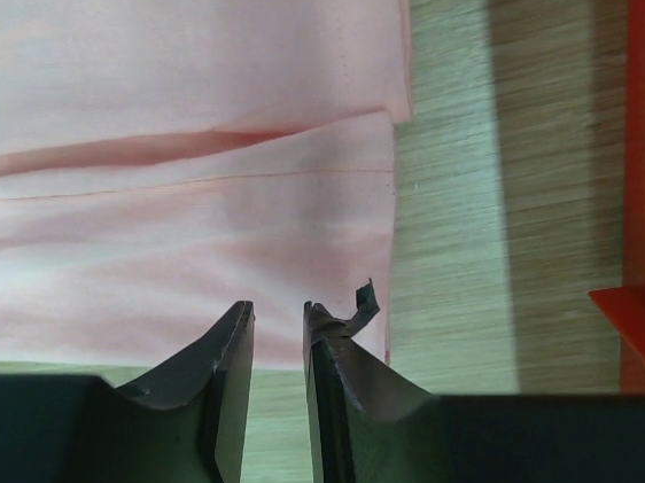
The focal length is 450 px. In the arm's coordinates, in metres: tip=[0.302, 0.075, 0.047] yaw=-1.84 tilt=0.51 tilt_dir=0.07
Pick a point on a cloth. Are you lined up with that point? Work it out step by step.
Cloth: pixel (147, 156)
Going straight down, the gripper lands at: (293, 274)
Offset right in the picture ≈ -0.056 m
Offset up in the picture ≈ 0.044 m
Picture right, in the arm's axes = (cos(yaw), sin(yaw)) = (cos(-1.84), sin(-1.84)) = (-0.266, -0.964)
Picture up, in the arm's axes = (-sin(yaw), cos(yaw)) = (0.964, -0.266)
Move = offset right * picture right + offset up * picture up = -0.056 * (-0.266, -0.964) + 0.044 * (0.964, -0.266) = (0.057, 0.042) m
New position = tip + move = (0.302, 0.075) + (0.057, 0.042) = (0.359, 0.117) m
Distance to move = sqrt(0.057^2 + 0.042^2) = 0.071 m
Lined up (within 0.02 m)? 0.071 >= 0.02, so no
